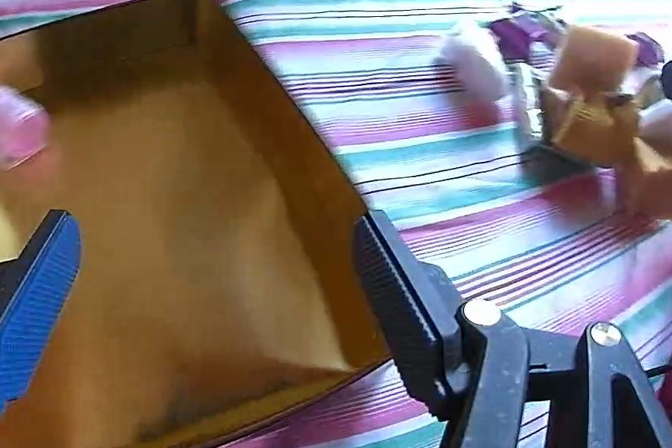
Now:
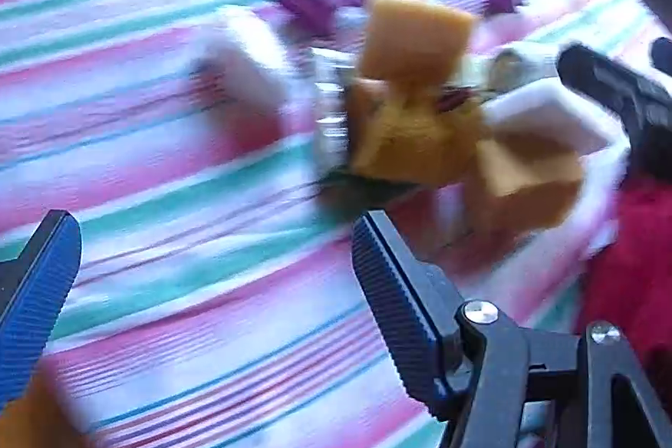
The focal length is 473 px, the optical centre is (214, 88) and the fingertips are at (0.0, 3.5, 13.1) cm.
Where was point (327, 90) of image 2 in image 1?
[529, 92]
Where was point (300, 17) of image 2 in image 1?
[507, 42]
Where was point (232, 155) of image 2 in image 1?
[465, 127]
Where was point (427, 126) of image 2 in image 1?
[602, 115]
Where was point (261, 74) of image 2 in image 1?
[487, 71]
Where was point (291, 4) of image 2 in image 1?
[501, 31]
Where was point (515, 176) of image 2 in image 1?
[658, 161]
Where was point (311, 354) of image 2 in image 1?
[518, 270]
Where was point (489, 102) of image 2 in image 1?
[642, 110]
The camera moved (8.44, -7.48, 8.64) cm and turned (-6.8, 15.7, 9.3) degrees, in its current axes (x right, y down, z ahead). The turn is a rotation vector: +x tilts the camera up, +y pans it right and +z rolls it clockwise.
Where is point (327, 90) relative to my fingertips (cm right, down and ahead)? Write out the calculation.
Match in image 1: (529, 92)
Lens distortion: too large to triangulate
Estimated depth ≈ 29.7 cm
Right of the camera = (x - centre x) * depth / focal length = (327 - 214) * 29.7 / 473 = 7.1 cm
Down from the camera = (y - centre y) * depth / focal length = (90 - 88) * 29.7 / 473 = 0.1 cm
Offset = (right, down, depth) - fingertips = (7.1, 0.1, 29.7) - (0.0, 3.5, 13.1) = (7.1, -3.4, 16.6) cm
Would the fingertips close on that exact spot? no
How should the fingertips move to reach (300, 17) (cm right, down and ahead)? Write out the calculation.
Match in image 1: (507, 42)
Lens distortion: too large to triangulate
Estimated depth ≈ 34.5 cm
Right of the camera ≈ 6.4 cm
Down from the camera ≈ -5.3 cm
Offset = (right, down, depth) - fingertips = (6.4, -5.3, 34.5) - (0.0, 3.5, 13.1) = (6.4, -8.8, 21.4) cm
Would the fingertips close on that exact spot? no
